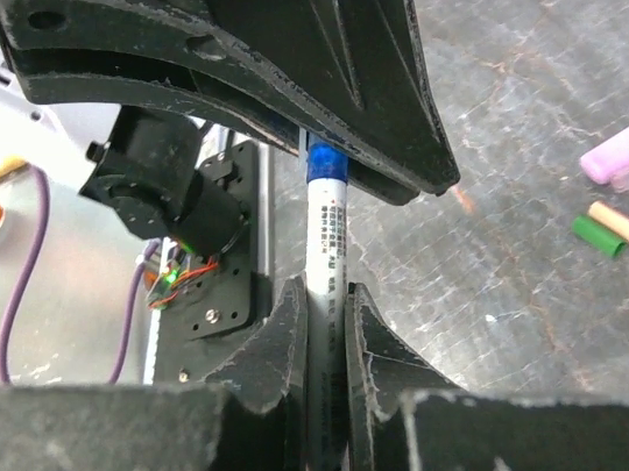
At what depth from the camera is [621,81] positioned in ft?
1.079

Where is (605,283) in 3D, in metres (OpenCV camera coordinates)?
(0.166, 0.027, 0.279)

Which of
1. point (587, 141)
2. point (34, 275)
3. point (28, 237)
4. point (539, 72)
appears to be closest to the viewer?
point (587, 141)

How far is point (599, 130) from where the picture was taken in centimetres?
32.1

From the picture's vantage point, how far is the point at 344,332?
4.03 inches

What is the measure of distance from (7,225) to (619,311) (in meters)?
0.729

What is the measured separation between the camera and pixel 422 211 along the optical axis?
1.200 feet

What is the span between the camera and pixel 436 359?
31.1 cm

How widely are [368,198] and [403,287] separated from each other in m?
0.086

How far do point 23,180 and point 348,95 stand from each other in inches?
29.14

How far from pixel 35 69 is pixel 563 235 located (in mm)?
287

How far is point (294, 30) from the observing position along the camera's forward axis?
13.1 cm

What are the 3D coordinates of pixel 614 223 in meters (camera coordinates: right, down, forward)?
(0.174, -0.007, 0.282)

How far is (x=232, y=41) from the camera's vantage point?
116mm

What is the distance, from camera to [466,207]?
1.143ft

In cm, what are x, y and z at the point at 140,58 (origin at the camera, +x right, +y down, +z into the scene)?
(-4.6, -4.7, 13.5)

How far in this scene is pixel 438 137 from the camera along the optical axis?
0.147 metres

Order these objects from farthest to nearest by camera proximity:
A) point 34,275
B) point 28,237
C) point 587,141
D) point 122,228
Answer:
point 28,237, point 34,275, point 122,228, point 587,141

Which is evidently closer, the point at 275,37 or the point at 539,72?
the point at 275,37

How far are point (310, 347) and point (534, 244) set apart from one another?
0.845 feet

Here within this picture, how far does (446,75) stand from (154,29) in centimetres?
34.8

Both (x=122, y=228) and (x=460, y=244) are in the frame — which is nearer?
(x=460, y=244)

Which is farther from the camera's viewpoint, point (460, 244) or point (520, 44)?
point (520, 44)
